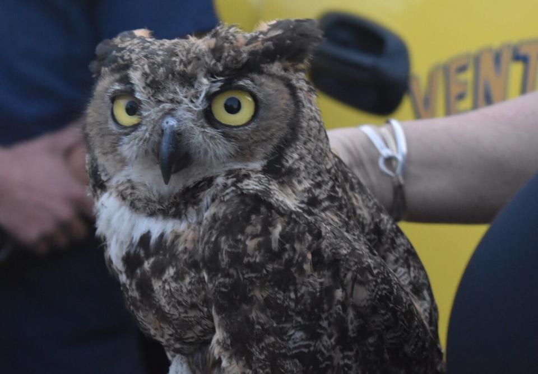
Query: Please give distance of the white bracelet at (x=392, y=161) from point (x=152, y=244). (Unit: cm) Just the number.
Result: 19.9
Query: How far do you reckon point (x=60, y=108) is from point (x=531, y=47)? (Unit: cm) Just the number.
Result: 32.8
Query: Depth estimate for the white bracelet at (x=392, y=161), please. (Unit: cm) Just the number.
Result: 61.9
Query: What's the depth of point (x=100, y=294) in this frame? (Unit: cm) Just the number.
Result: 65.3
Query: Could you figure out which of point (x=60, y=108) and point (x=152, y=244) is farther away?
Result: point (x=60, y=108)
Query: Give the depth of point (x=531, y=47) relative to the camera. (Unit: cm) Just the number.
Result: 69.1
